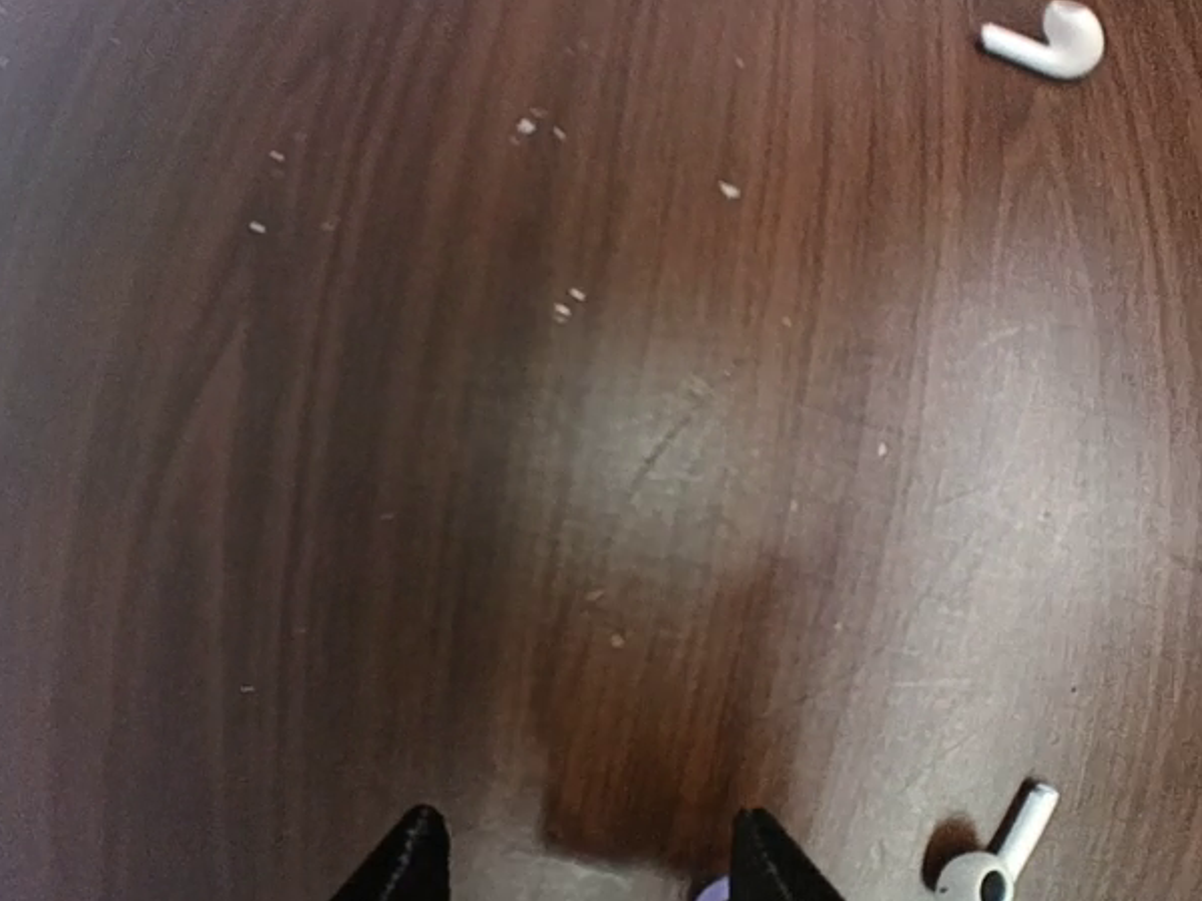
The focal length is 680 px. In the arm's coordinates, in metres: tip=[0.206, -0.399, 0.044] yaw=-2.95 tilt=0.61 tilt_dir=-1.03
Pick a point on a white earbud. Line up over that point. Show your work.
White earbud: pixel (976, 883)
Spot straight below the gripper: (626, 788)
Offset right in the picture: about 0.067 m
Offset up in the picture: about -0.017 m
Picture right, in the arm's axes = (cos(yaw), sin(yaw)) = (cos(-2.95), sin(-2.95)) = (-0.982, -0.190)
Picture up, in the arm's axes = (-sin(yaw), cos(yaw)) = (0.190, -0.982)
Move = offset right * picture right + offset up * picture up = 0.067 * (-0.982, -0.190) + (-0.017) * (0.190, -0.982) = (-0.069, 0.004) m
New position = tip + move = (0.206, -0.399) + (-0.069, 0.004) = (0.137, -0.395) m
Distance to move = sqrt((-0.069)^2 + 0.004^2) = 0.069 m
Lined up already (within 0.02 m)? 0.069 >= 0.02, so no
